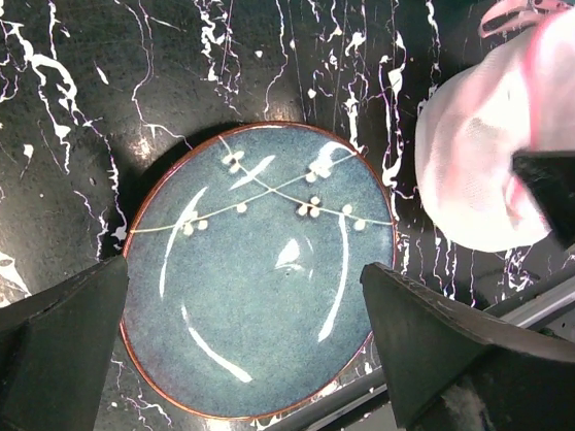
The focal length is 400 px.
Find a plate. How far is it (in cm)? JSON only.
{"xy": [251, 243], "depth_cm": 28.4}
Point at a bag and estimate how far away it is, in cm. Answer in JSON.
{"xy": [512, 103], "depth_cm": 26.7}
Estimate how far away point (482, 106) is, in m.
0.272
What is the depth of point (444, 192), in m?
0.308
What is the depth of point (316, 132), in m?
0.266
